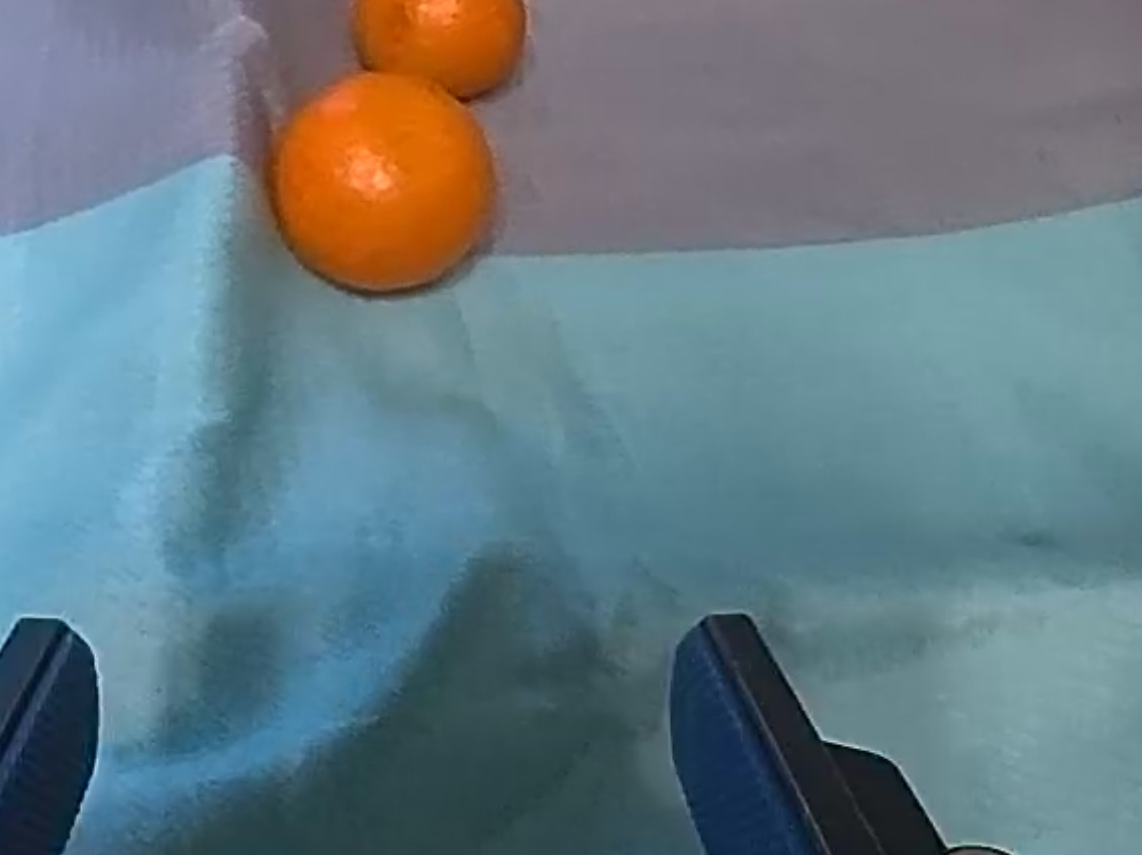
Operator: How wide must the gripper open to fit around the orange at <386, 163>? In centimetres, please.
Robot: 4.5
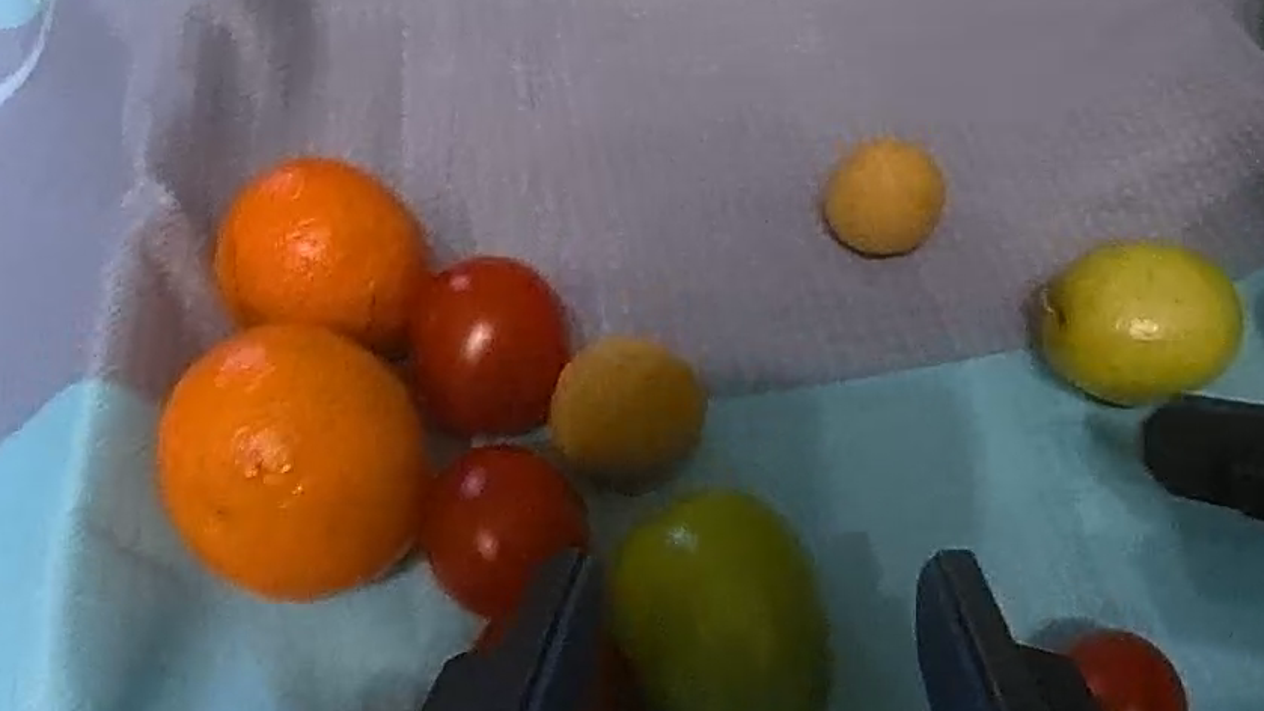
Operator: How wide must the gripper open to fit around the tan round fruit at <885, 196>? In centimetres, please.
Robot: 2.7
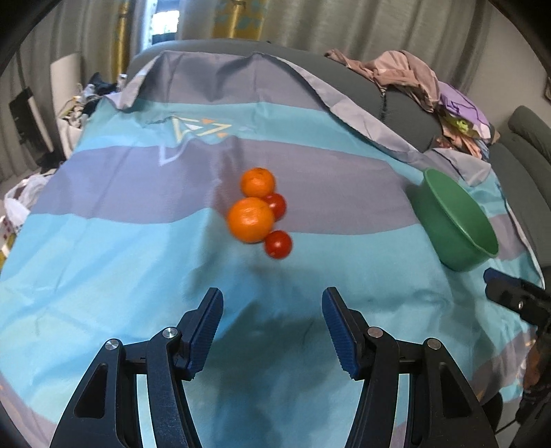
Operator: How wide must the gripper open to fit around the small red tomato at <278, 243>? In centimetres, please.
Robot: 2.7
